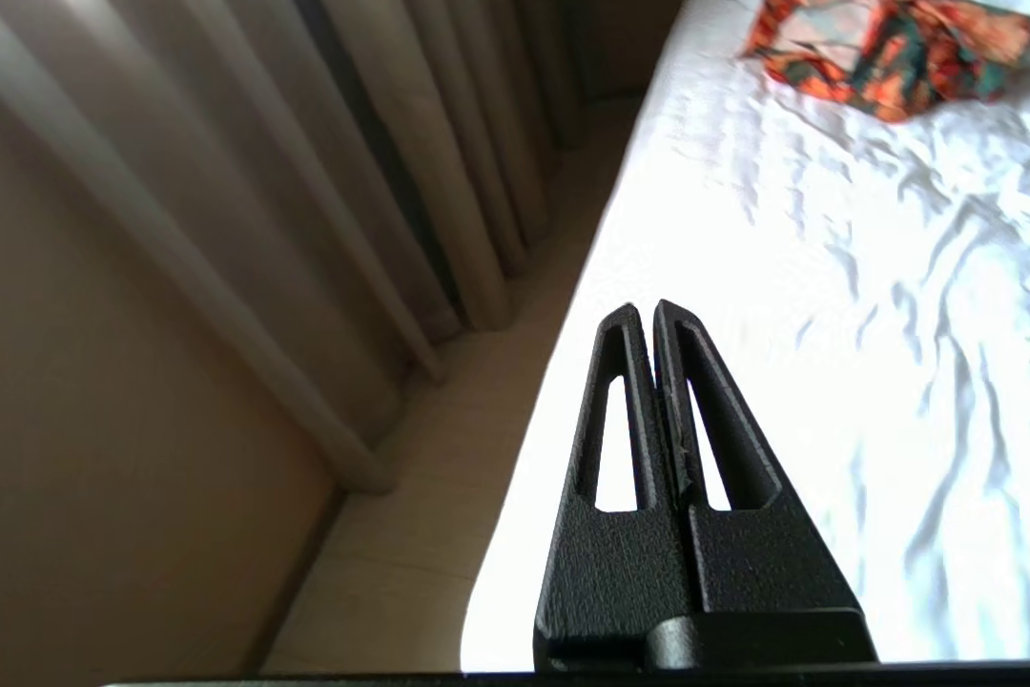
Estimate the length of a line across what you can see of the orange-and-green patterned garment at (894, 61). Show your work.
Physical span ≈ 38.4 cm
Edges: (764, 61), (1019, 61)
Span in pixels = 1019 - 764 = 255 px
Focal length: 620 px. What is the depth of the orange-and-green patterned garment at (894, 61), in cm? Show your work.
Depth = focal length × physical span / span in pixels = 620 × 38.4 / 255 = 93.4 cm
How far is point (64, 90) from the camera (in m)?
0.56
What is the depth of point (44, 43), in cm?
55.2
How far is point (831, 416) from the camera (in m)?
0.64
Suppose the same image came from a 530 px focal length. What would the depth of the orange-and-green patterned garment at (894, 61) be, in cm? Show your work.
Depth = focal length × physical span / span in pixels = 530 × 38.4 / 255 = 79.8 cm
